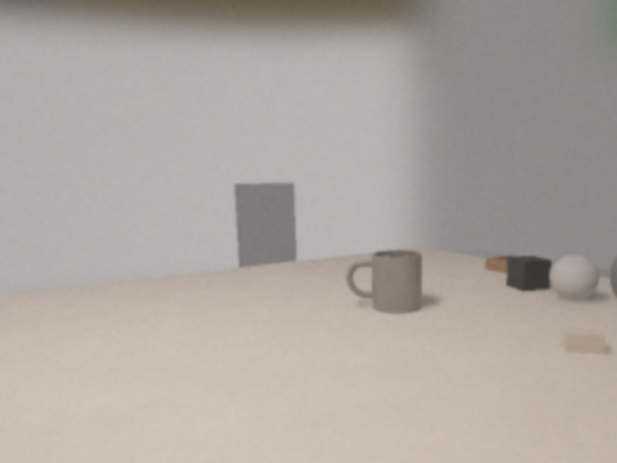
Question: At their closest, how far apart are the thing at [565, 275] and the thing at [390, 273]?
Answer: 20 cm.

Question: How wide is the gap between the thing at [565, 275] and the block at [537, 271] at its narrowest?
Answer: 3 cm.

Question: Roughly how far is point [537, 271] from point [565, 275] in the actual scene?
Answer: 8 cm.

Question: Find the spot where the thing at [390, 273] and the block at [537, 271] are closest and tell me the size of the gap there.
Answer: 19 cm.

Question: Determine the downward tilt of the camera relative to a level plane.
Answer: 6 degrees.

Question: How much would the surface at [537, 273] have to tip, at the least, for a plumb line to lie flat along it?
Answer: 0 degrees.

